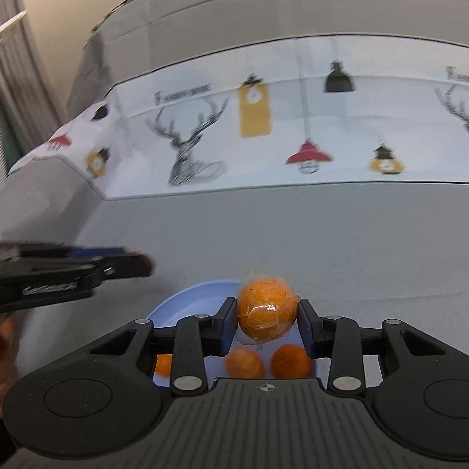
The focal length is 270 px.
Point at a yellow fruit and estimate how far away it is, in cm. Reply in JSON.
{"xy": [267, 303], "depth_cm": 12.0}
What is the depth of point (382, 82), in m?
0.408
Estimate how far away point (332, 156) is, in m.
0.452
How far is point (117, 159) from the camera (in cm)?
54.5
